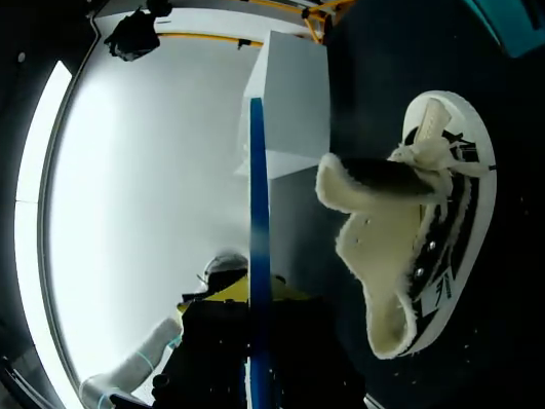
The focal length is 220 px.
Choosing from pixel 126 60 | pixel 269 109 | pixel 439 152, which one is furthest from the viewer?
pixel 126 60

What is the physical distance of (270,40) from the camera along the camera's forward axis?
36.3cm

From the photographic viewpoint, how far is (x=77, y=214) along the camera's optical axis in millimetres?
1202

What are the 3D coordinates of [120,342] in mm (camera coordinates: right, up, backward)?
(-1275, -1196, -1231)

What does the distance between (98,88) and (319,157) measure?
6.793 ft

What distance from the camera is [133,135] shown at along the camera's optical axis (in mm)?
1368

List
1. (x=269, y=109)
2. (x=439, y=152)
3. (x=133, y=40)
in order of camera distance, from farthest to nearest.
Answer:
(x=133, y=40)
(x=269, y=109)
(x=439, y=152)

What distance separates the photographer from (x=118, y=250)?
1.311m

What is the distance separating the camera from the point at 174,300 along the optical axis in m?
1.414

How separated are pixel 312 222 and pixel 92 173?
5.607 feet

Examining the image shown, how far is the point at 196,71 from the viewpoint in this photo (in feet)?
4.964

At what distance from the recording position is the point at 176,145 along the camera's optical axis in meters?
1.464

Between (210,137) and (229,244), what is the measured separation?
0.811 m

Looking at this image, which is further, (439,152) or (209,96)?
(209,96)

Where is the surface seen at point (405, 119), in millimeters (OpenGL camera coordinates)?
(128, 80, -168)

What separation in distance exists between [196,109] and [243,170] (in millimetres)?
1209

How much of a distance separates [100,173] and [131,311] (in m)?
1.124

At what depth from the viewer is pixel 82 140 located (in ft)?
4.004

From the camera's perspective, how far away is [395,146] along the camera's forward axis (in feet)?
0.788

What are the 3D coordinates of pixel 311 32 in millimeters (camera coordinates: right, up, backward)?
(379, 1555, -1496)

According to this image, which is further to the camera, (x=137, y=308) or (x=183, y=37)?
(x=183, y=37)

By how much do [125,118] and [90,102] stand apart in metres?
0.475

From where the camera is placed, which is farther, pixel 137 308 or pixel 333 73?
pixel 137 308
